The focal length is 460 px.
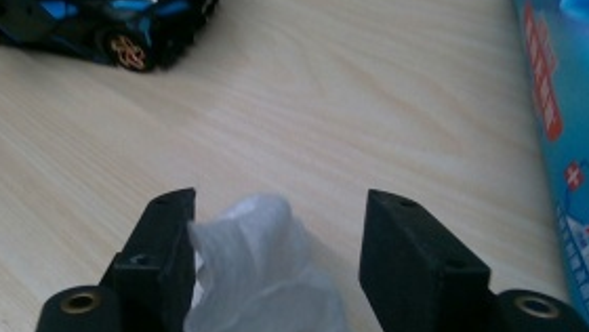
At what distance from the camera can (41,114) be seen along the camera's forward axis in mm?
188

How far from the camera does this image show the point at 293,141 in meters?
0.18

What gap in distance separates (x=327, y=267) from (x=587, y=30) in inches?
3.77

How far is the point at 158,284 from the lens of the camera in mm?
67

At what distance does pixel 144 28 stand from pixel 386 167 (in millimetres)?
111

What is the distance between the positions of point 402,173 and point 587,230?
0.06 m

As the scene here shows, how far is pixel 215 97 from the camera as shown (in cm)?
19.2

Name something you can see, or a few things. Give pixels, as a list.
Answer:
- crumpled white wipe (263, 326)

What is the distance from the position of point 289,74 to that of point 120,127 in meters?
0.07

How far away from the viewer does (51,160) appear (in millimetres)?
172

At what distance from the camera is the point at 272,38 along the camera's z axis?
0.21 m

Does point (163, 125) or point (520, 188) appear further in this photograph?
point (163, 125)

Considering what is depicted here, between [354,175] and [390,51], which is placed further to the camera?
[390,51]

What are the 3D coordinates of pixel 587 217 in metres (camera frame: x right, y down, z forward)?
(0.075, 0.014, 0.127)

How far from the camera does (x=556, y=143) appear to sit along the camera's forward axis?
0.475 feet

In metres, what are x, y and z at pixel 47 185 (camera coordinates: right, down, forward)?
(-0.095, 0.007, 0.165)

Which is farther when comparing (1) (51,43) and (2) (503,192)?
(1) (51,43)

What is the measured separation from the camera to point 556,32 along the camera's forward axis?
0.15 meters
